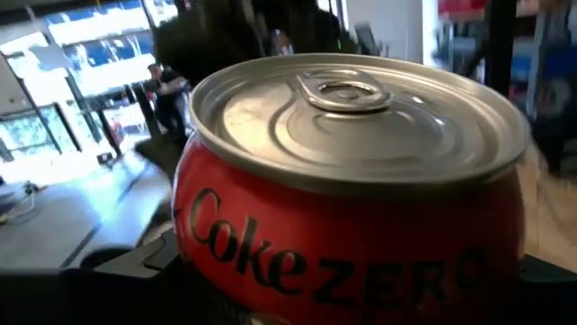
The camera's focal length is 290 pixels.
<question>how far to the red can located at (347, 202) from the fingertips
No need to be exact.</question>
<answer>6 centimeters</answer>
